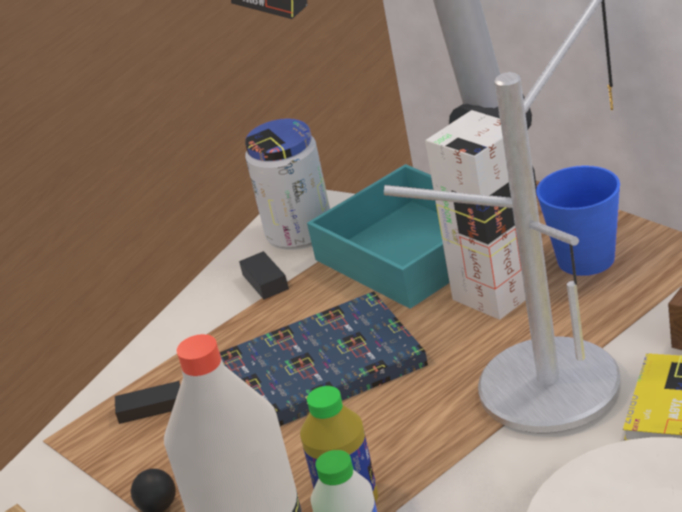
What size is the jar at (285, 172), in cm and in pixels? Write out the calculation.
Real span ≈ 15.2 cm
Edges: (273, 120), (304, 246)
Span in pixels = √((304 − 273)² + (246 − 120)²) = 130 px
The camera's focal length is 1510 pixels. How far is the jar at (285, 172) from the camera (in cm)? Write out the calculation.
Distance = focal length × real span ÷ span in pixels = 1510 × 15.2 ÷ 130 = 176.6 cm
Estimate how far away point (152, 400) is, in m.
1.56
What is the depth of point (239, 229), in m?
3.42
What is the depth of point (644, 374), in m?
1.46
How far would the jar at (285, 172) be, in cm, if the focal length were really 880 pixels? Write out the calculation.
Distance = focal length × real span ÷ span in pixels = 880 × 15.2 ÷ 130 = 102.9 cm
